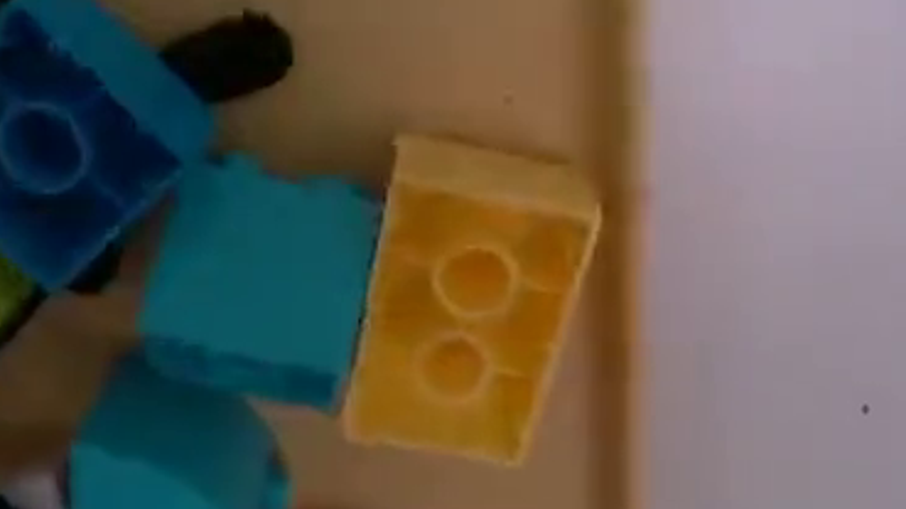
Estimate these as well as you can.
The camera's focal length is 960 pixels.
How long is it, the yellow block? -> 2.0 inches
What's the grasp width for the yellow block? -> 1.3 inches
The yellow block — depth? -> 5.9 inches
